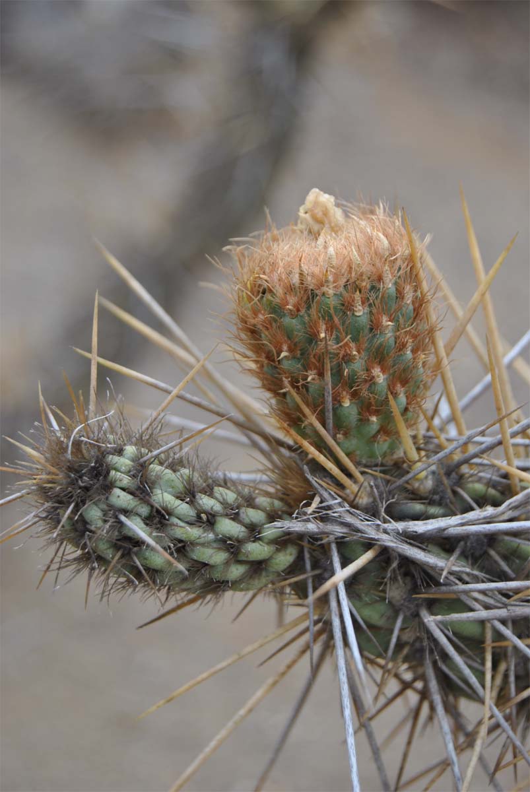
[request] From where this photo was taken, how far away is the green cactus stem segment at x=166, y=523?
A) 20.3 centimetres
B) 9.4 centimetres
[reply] A
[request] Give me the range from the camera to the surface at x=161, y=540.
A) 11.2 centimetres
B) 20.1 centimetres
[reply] B
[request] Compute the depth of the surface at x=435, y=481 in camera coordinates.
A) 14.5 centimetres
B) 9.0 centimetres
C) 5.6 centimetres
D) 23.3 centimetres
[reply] D
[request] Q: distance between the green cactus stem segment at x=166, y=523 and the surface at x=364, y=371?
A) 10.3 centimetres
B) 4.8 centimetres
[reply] B
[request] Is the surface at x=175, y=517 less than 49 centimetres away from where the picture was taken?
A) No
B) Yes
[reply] B
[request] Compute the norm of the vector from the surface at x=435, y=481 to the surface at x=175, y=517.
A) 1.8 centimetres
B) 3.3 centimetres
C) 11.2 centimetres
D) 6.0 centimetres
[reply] D
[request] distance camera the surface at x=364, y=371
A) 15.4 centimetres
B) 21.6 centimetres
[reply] B
